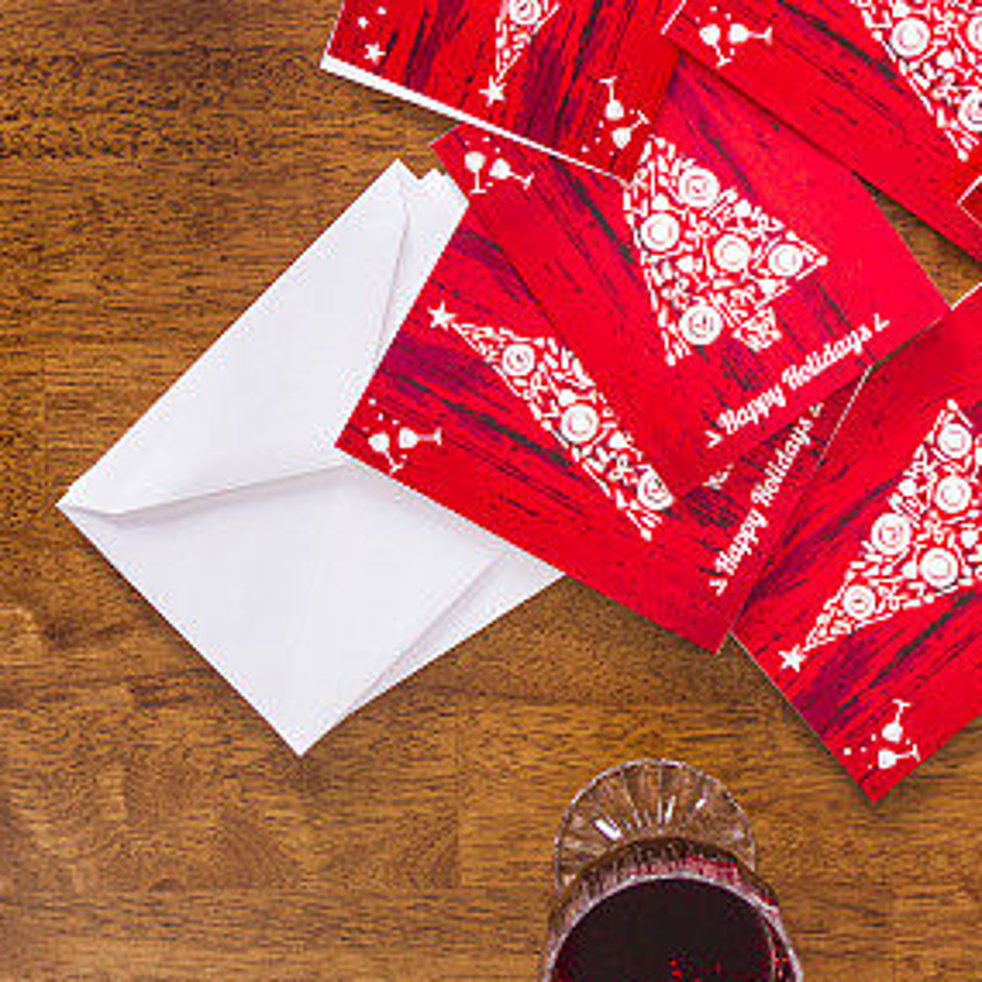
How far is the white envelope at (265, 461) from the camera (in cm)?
100.2
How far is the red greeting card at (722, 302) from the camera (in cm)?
99.1
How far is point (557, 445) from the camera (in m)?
0.996
